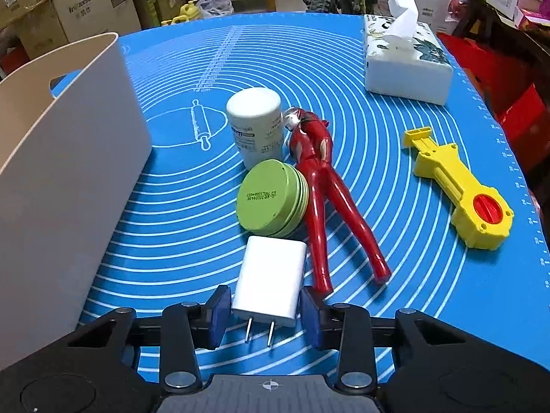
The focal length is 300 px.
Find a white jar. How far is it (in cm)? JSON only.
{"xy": [257, 123], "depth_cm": 18.5}
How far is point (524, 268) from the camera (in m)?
0.164
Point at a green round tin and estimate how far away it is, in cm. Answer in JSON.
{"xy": [273, 199], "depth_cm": 17.3}
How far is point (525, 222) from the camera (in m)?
0.183
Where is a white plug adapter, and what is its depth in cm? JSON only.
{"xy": [271, 281], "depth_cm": 16.0}
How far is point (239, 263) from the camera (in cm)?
19.1
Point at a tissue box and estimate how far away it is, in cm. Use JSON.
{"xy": [407, 63], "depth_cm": 23.4}
